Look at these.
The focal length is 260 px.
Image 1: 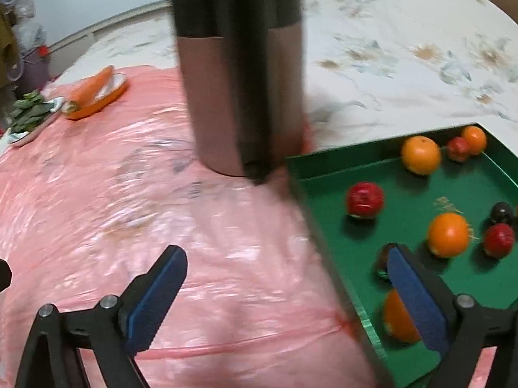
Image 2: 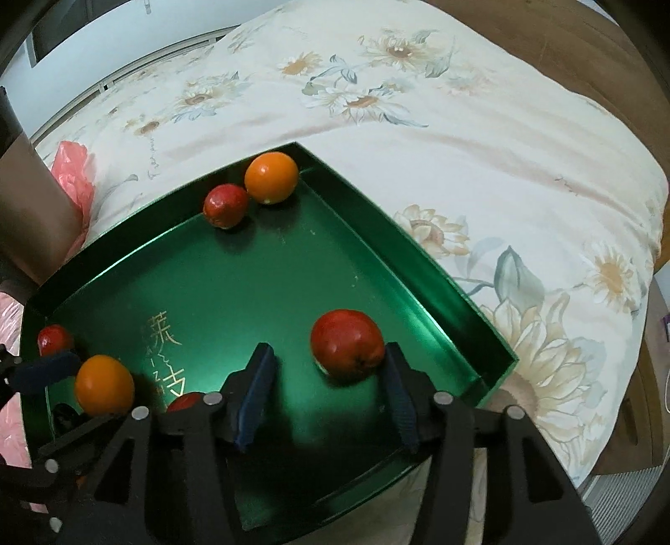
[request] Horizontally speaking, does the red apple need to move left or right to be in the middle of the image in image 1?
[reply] left
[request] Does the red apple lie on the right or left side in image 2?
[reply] left
